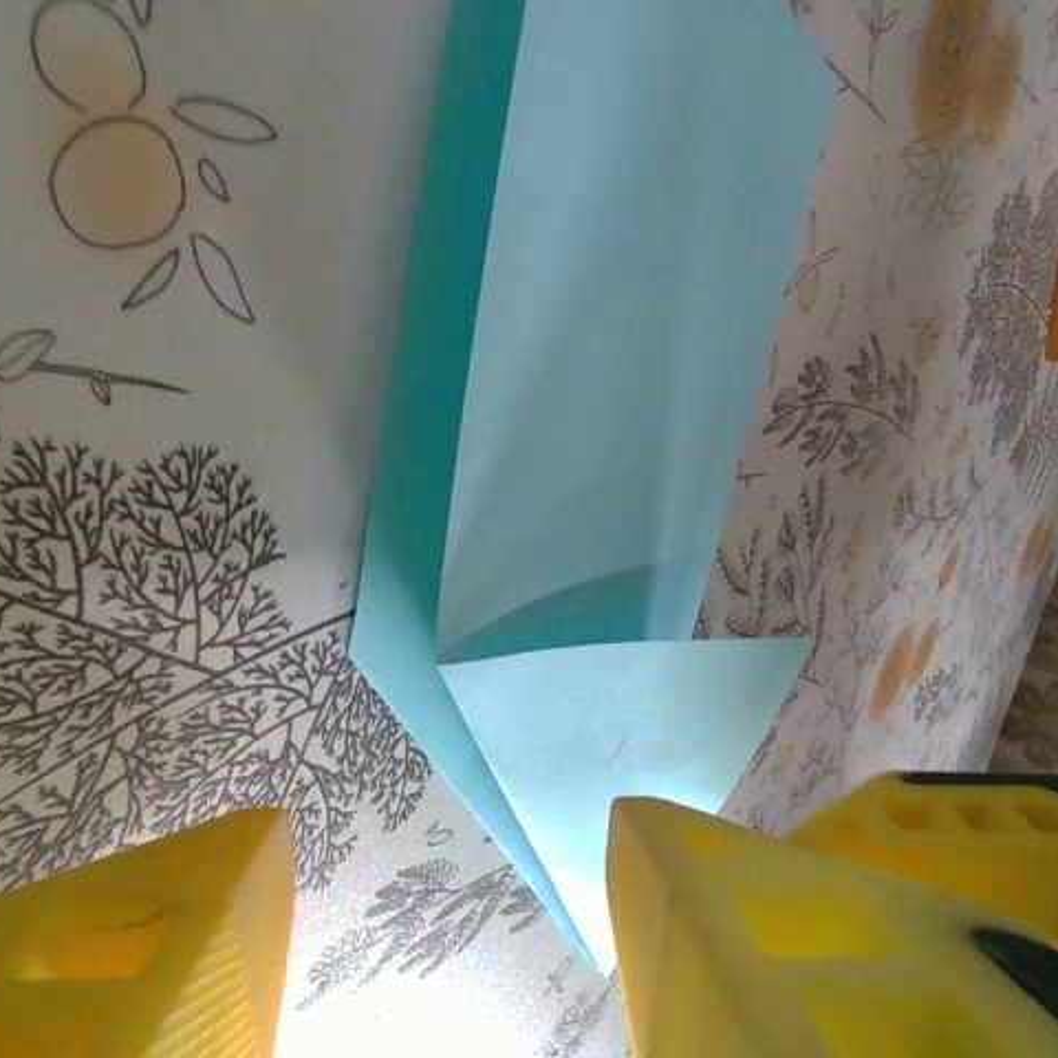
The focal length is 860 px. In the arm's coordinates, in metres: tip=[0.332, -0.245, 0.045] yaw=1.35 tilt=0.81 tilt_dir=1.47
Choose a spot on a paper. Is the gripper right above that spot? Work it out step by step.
Paper: at (627, 144)
Going straight down, the gripper lands at: (294, 743)
Gap right in the image ~ 0.062 m
Gap up in the image ~ 0.072 m
Image right, in the arm's axes = (cos(yaw), sin(yaw)) = (cos(1.35), sin(1.35)) = (0.219, 0.976)
Image up, in the arm's axes = (-sin(yaw), cos(yaw)) = (-0.976, 0.219)
Move = gap right * image right + gap up * image up = 0.062 * (0.219, 0.976) + 0.072 * (-0.976, 0.219) = (-0.057, 0.076) m
Target = tip + move = (0.332, -0.245) + (-0.057, 0.076) = (0.275, -0.169) m
Length of the move = sqrt((-0.057)**2 + 0.076**2) = 0.095 m
Lined up (within 0.02 m)? 0.095 >= 0.02, so no
